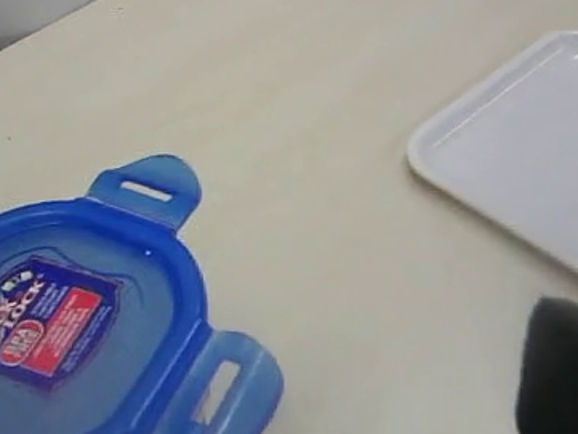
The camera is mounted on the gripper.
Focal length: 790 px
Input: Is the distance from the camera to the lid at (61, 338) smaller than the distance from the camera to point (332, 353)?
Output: Yes.
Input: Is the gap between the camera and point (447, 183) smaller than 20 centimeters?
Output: No.
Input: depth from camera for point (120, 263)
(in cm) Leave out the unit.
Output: 21
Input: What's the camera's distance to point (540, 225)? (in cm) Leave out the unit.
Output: 44
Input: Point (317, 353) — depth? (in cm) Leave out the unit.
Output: 39
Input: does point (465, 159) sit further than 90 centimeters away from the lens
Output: No.
